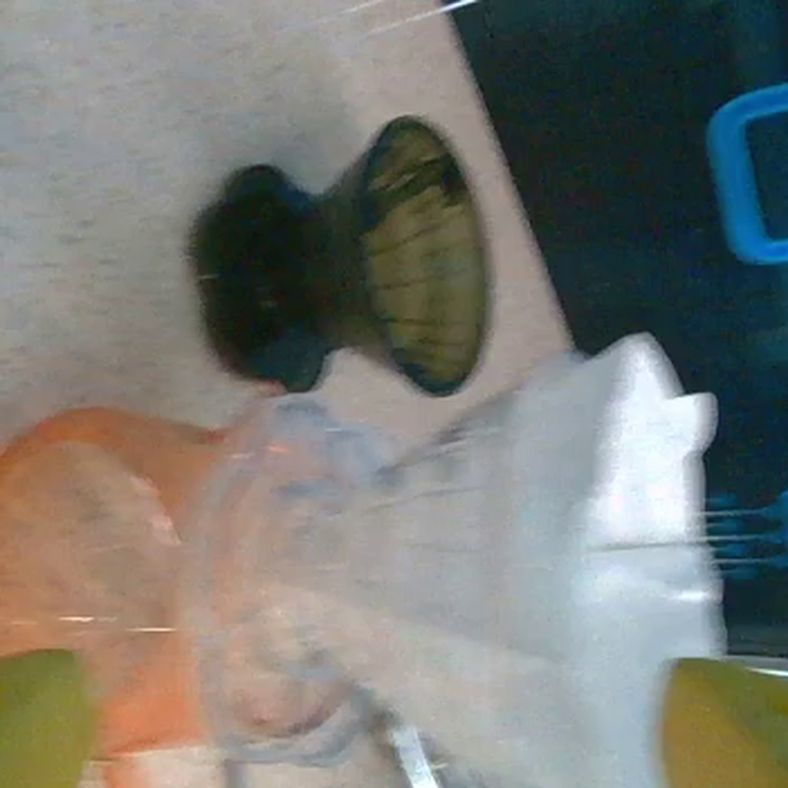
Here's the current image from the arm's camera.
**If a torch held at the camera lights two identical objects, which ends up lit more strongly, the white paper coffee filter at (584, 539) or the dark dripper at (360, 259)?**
The white paper coffee filter.

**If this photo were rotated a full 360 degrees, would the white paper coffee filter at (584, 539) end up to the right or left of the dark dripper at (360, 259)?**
Right.

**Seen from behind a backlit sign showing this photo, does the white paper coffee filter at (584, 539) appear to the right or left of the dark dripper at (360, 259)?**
Left.

